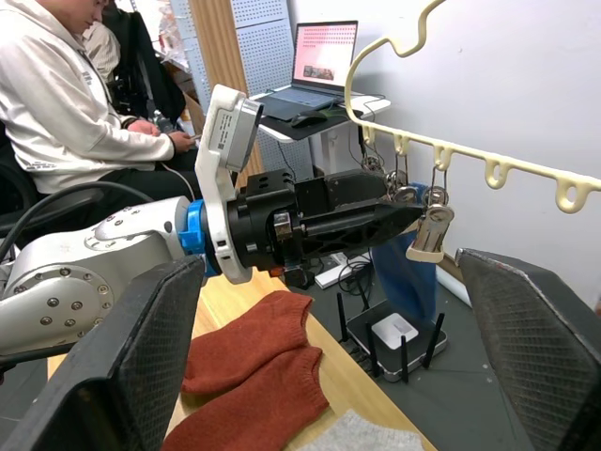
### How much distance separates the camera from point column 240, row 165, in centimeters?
21.8 centimeters

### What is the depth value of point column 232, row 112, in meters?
0.203 meters

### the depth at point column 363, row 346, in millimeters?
1047 millimeters

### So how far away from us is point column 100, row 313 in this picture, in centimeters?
20.7 centimeters

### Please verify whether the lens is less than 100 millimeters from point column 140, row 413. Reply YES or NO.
YES

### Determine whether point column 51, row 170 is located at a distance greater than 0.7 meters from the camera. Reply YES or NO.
YES

